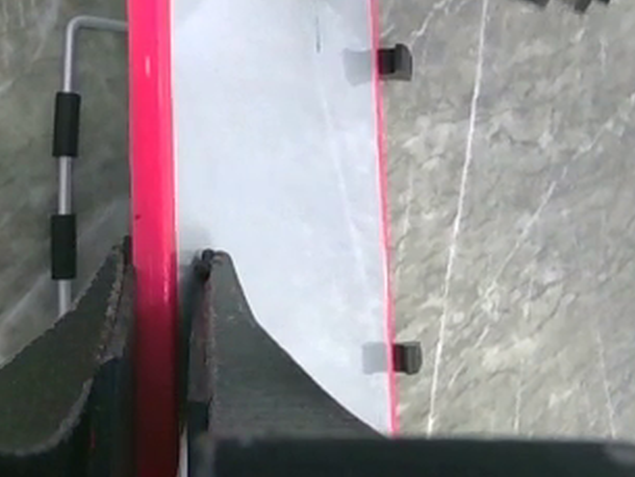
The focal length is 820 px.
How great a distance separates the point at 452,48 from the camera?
1.536 ft

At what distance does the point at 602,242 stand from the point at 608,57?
0.124 m

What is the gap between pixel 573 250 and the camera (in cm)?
55.0

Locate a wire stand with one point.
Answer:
(63,165)

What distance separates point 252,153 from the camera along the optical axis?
0.176 m

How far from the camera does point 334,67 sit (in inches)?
10.29

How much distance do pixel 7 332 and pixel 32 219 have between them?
1.79 inches

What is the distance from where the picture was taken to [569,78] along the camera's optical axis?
1.769ft

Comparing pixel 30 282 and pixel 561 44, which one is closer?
pixel 30 282

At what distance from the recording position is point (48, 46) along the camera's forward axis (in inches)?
12.44

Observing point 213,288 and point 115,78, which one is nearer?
point 213,288

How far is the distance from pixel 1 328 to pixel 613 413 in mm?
431

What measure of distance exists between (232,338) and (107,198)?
251mm

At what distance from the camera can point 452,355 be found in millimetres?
482

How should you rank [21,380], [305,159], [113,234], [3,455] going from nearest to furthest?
[3,455] < [21,380] < [305,159] < [113,234]

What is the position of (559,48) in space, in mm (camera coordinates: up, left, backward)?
(121, -152, -532)

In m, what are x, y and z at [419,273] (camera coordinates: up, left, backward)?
(-0.019, -0.054, -0.461)

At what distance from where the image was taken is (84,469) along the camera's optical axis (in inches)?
2.12
